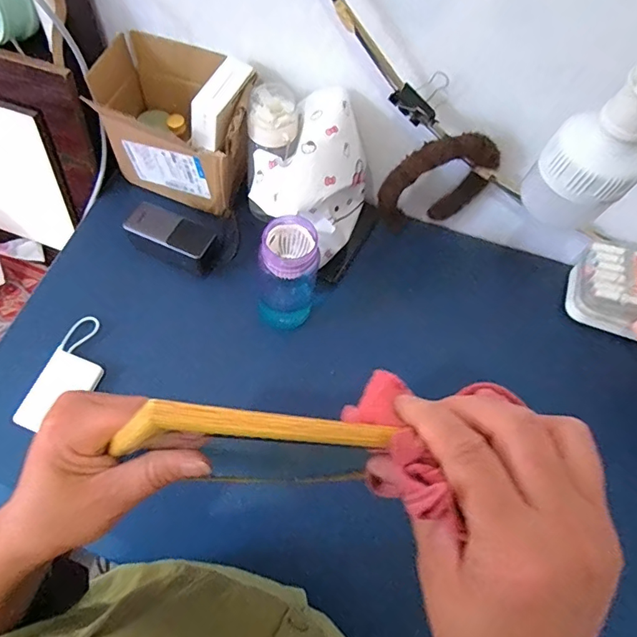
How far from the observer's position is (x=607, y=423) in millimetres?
760

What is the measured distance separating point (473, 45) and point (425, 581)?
0.551 metres

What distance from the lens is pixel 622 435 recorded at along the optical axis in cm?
74.9

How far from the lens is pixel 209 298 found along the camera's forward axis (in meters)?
0.678

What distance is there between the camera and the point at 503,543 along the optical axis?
166 millimetres

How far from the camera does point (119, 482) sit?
0.219 metres

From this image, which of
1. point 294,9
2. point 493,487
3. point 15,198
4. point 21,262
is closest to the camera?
point 493,487

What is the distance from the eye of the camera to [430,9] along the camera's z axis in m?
0.530

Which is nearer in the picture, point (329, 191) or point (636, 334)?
point (329, 191)

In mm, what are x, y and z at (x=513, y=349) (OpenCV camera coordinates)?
(326, 52, 833)

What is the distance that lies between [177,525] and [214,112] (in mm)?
513

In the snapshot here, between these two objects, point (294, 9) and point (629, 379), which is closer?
point (294, 9)

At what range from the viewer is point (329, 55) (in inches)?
23.56

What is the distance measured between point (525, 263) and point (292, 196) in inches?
17.02

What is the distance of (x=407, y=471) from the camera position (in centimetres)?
19.4

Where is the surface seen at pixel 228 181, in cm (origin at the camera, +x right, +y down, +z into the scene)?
(-13.1, -19.5, 66.5)

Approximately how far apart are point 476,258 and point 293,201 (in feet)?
1.262

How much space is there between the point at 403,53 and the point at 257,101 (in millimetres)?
183

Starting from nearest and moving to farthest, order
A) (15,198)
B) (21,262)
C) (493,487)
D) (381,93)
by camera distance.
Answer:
(493,487) → (381,93) → (21,262) → (15,198)

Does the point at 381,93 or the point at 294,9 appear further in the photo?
the point at 381,93

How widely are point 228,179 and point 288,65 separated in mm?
167

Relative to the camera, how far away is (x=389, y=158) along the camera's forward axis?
69.0 centimetres

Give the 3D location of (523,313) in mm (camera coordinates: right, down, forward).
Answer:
(335, -8, 820)
